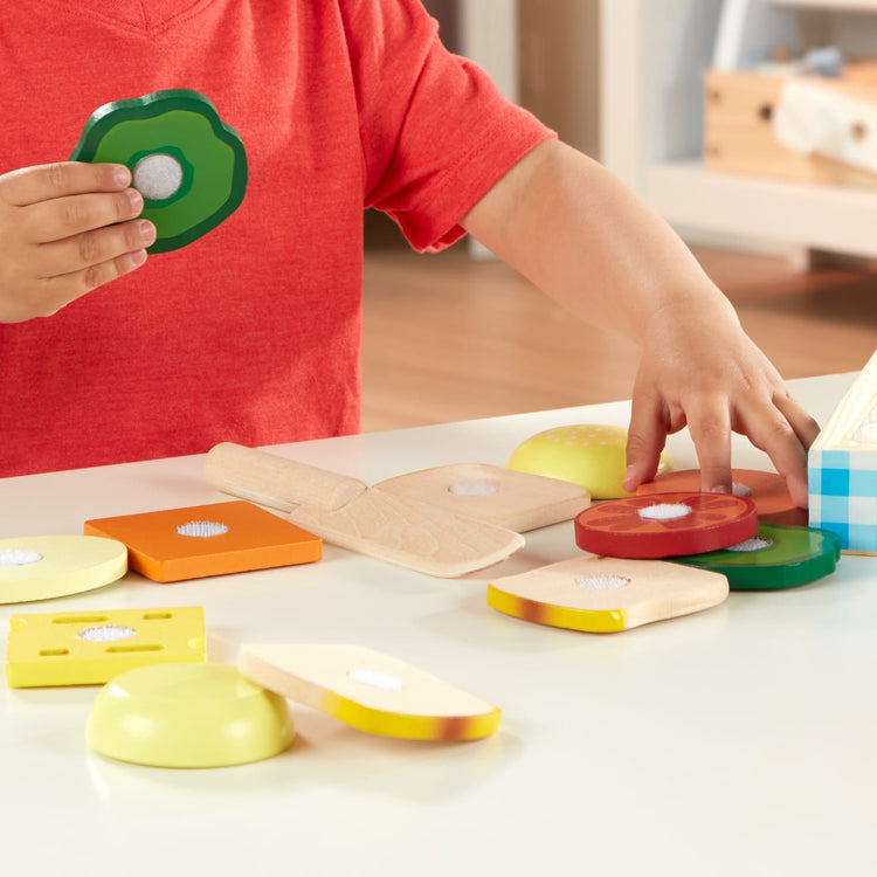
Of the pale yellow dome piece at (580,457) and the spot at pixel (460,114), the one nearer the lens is the pale yellow dome piece at (580,457).
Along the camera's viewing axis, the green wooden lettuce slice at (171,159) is 96.7 cm out.
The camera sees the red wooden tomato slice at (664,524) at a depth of 87.5 cm.
